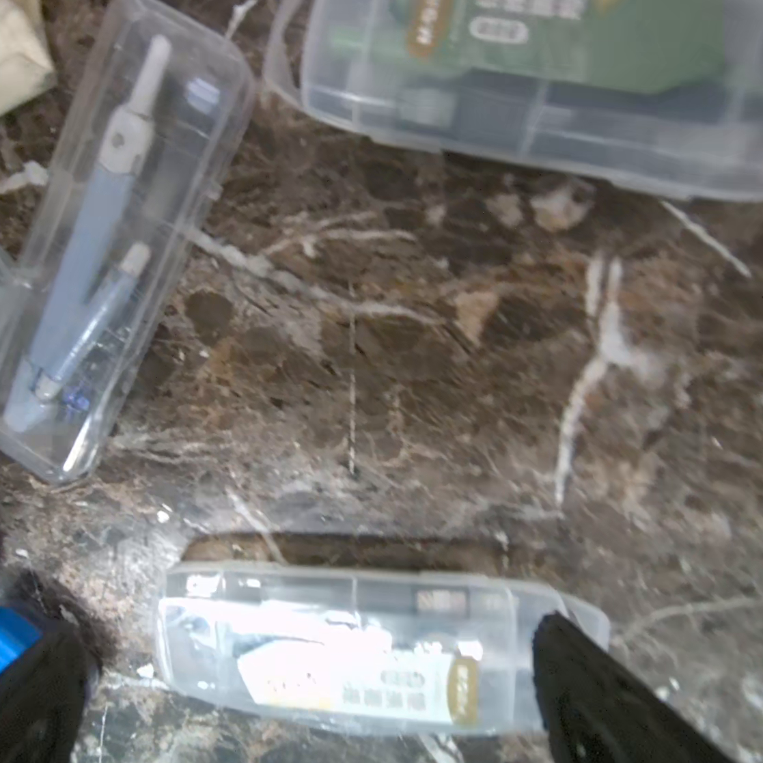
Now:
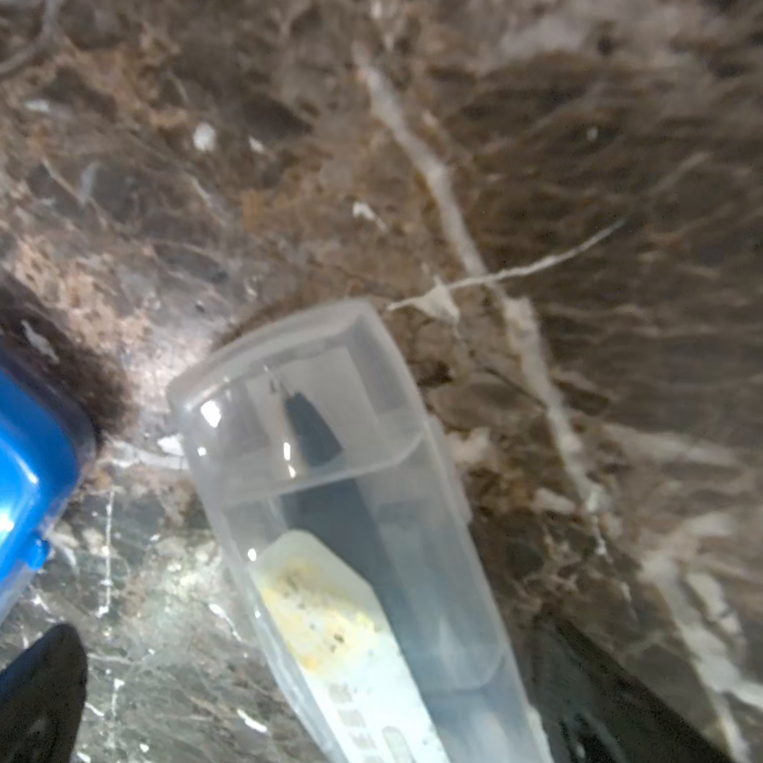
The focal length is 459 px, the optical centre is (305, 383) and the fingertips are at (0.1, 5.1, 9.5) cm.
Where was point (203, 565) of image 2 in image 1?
[165, 752]
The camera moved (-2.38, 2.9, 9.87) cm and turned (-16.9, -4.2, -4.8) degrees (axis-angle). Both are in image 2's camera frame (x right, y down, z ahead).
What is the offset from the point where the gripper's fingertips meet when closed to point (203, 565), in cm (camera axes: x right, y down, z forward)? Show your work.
Match in image 1: (165, 752)
Lens distortion: small, but non-square pixels can throw off triangulation
Depth by eye: about 11.4 cm
Right of the camera: about -2.5 cm
Down from the camera: about 4.2 cm
From the fingertips = (right, down, depth) - fingertips = (-2.5, 4.2, 11.4) - (0.1, 5.1, 9.5) = (-2.6, -0.9, 1.9) cm
If I closed now, would that point be between the fingertips? no
